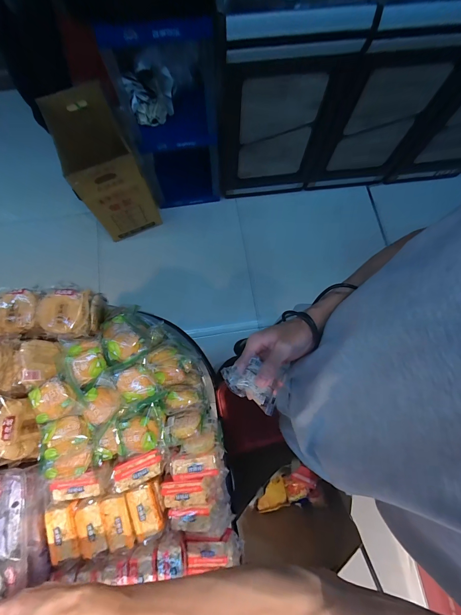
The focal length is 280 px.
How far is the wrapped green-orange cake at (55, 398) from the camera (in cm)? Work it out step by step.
Edges: (32, 408), (76, 393)
Real size ≈ 6.8 cm
Apparent size = √((76 − 32)² + (408 − 393)²) = 46 px
Distance from the camera = focal length × real size / apparent size = 280 × 6.8 / 46 = 41.4 cm
